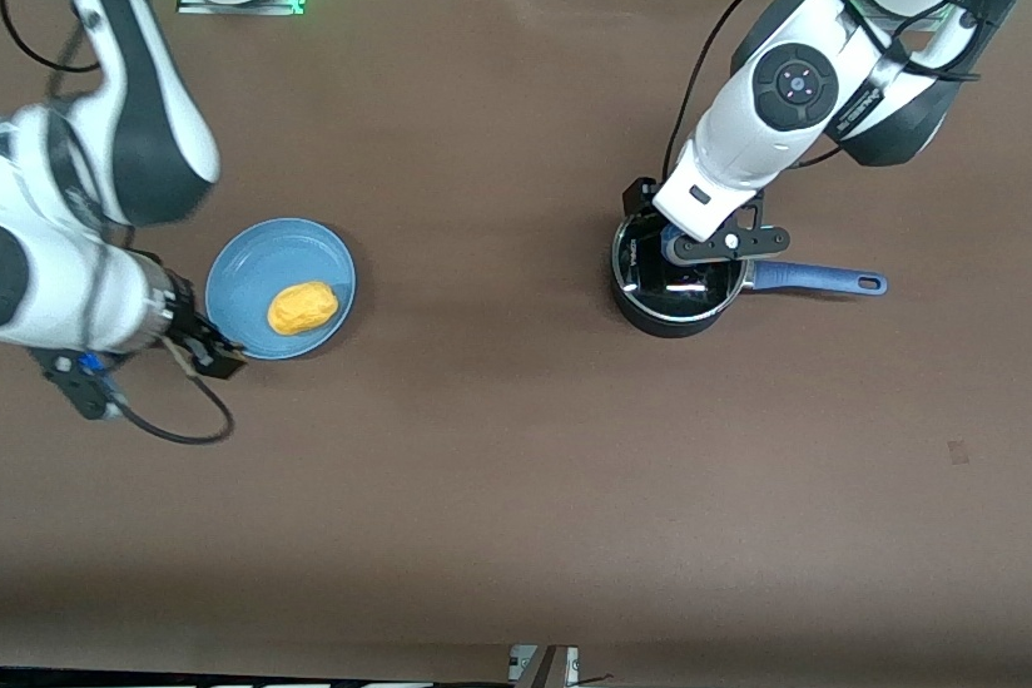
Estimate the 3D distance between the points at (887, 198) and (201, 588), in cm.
103.5
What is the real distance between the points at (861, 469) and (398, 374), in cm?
60.6
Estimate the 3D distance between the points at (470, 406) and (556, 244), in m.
0.252
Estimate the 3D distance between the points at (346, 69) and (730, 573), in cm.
88.9
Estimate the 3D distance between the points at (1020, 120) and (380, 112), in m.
0.935
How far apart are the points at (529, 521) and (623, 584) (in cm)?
13.7
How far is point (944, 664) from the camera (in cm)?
96.4
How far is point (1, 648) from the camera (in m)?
0.966
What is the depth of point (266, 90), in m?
1.210
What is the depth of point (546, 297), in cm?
110.8
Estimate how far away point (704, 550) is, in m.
1.006
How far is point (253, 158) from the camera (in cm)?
117.8
